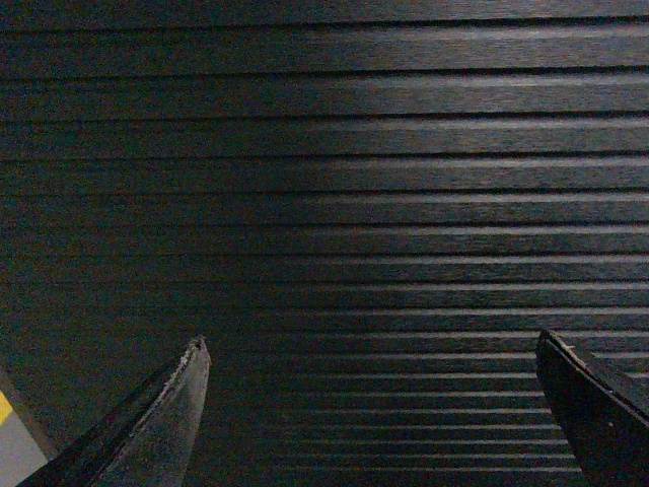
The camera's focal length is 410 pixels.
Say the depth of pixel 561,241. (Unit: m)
Maybe 0.270 m.
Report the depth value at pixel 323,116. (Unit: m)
0.234 m from the camera.
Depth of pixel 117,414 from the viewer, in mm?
It's 75 mm away.
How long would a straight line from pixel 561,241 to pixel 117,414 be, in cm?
About 27.5 cm.
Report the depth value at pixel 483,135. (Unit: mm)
About 236 mm from the camera.
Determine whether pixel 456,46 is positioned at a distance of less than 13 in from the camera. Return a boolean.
true
